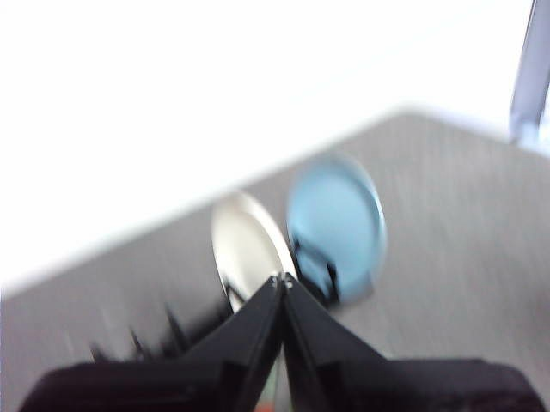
| further back: pixel 417,261 or pixel 516,175 | Pixel 516,175. |
| pixel 135,236 camera distance | 85.0 cm. |
| depth to pixel 9,134 | 64.5 cm. |
| pixel 517,26 z-depth | 130.2 cm. |
| pixel 416,344 camera range | 55.6 cm. |
| depth of pixel 279,248 | 47.9 cm. |
| pixel 9,134 distance from pixel 416,344 | 71.9 cm. |
